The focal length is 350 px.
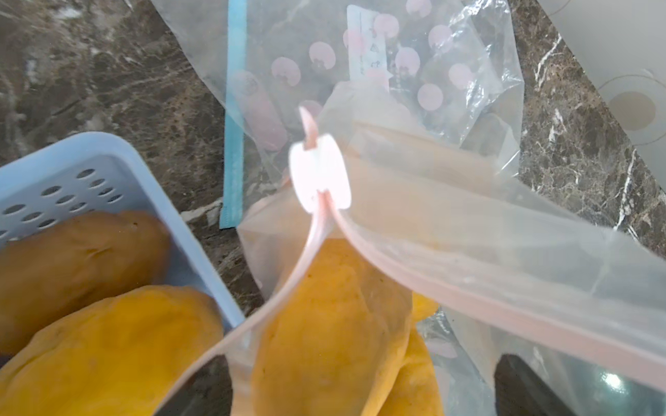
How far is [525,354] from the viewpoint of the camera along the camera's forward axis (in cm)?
26.5

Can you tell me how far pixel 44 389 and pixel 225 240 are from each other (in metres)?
0.128

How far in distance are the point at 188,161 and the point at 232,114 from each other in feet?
0.150

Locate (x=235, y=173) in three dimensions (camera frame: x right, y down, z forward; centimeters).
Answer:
(-7.1, -2.6, 26.5)

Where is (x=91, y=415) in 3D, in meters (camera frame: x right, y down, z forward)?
(-0.086, 0.070, 0.141)

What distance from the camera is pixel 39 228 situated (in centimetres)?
19.2

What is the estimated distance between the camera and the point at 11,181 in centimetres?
15.8

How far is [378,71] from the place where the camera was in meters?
0.315

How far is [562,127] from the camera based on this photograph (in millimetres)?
378

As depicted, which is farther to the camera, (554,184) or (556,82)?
(556,82)

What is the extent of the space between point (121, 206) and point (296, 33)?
188 millimetres

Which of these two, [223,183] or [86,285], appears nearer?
[86,285]

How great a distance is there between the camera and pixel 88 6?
0.257 meters

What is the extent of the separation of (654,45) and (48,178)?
0.611 metres

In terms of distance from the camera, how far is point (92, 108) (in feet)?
0.811

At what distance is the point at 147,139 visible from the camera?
25.4 cm

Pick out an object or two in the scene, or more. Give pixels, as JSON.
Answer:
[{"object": "zipper bag", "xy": [542, 255]}]

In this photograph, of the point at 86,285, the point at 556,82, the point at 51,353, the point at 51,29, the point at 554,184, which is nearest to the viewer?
the point at 51,353
